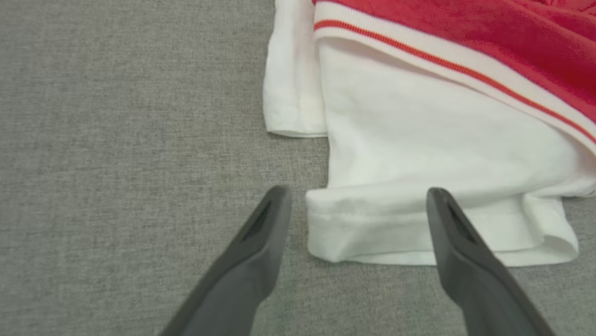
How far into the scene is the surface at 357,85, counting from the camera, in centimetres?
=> 15.1 centimetres
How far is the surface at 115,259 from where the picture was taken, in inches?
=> 5.1 inches
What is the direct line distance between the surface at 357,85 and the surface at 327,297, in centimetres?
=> 9.0 centimetres
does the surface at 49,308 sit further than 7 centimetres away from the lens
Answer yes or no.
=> yes
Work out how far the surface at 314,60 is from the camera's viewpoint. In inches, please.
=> 6.3 inches
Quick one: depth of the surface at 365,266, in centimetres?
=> 13.2 centimetres
